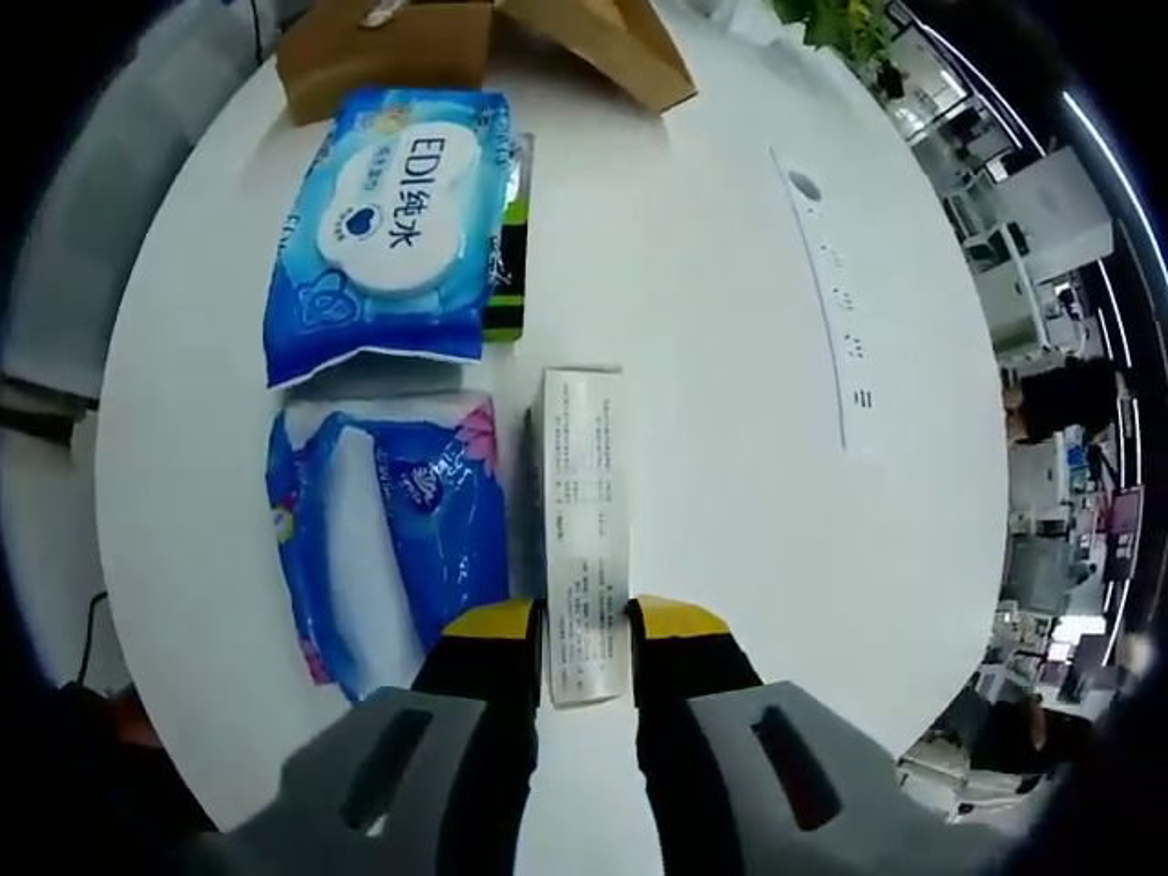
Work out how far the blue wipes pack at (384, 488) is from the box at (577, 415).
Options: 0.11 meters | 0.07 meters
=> 0.07 meters
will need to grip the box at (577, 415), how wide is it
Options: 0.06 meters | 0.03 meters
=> 0.03 meters
